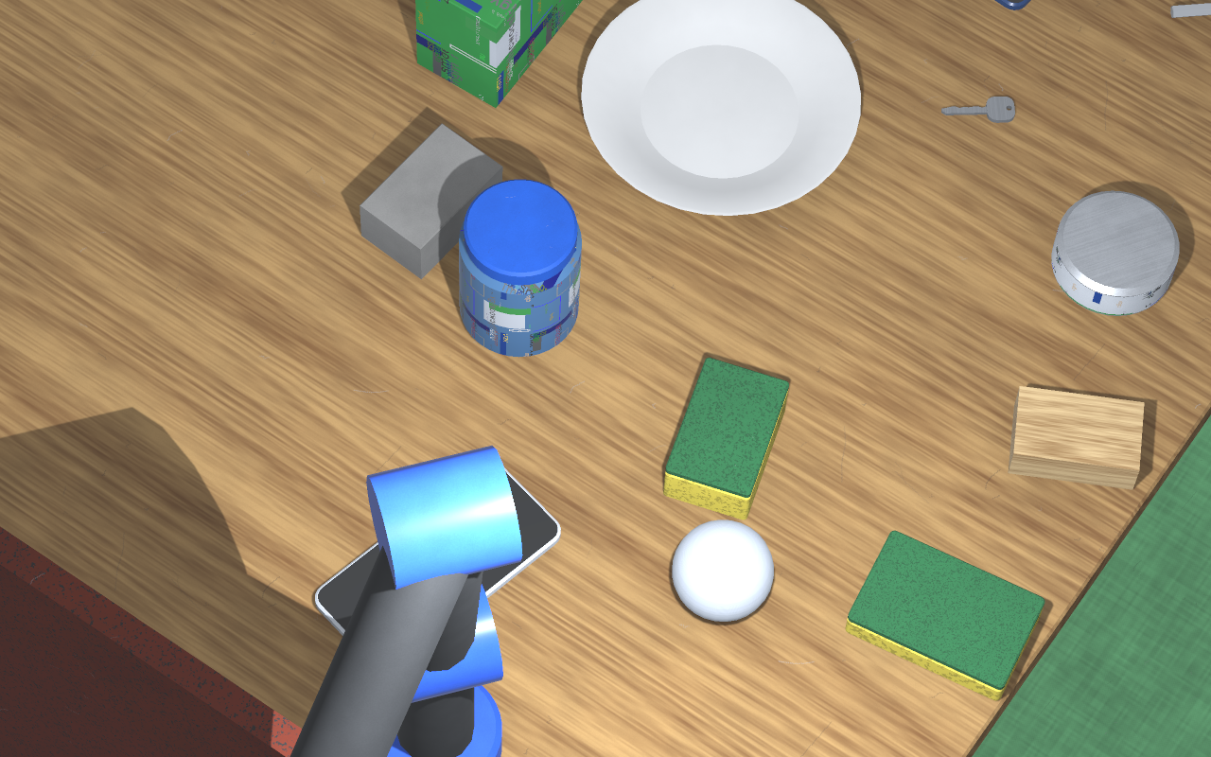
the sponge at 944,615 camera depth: 2.36 meters.
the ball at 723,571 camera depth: 2.33 meters.
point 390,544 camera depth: 1.93 meters.
